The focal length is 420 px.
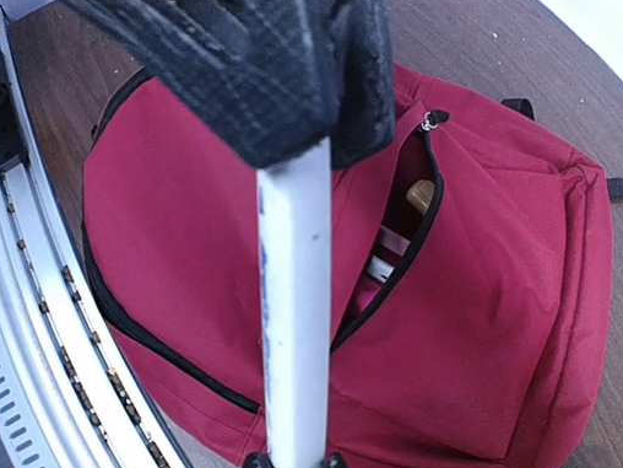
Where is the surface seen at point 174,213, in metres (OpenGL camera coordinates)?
(-0.087, 0.014, -0.256)

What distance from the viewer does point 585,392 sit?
0.236m

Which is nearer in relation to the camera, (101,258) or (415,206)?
(101,258)

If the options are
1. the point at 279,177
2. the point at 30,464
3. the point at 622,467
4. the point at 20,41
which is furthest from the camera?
the point at 20,41

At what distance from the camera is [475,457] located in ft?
0.770

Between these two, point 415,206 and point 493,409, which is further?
point 415,206

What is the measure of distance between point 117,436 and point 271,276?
10.16 inches

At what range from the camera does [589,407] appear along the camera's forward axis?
231 mm

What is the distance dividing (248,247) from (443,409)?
16.4 centimetres

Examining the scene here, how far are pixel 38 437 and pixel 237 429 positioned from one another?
0.523 feet

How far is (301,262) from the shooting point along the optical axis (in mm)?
68

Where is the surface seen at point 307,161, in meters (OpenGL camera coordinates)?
(-0.001, 0.012, -0.067)

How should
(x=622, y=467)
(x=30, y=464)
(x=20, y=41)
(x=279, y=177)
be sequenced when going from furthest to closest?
(x=20, y=41), (x=622, y=467), (x=30, y=464), (x=279, y=177)

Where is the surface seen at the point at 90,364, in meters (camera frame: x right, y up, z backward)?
(-0.162, -0.095, -0.265)

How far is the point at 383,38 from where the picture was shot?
70mm

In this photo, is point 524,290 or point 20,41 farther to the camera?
point 20,41

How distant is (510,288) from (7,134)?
460 mm

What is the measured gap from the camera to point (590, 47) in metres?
0.494

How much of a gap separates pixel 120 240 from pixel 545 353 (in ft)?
0.996

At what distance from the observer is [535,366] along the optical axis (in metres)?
0.257

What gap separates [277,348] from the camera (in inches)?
2.82

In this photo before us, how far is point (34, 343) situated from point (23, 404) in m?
0.049

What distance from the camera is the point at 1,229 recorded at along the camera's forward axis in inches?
11.50
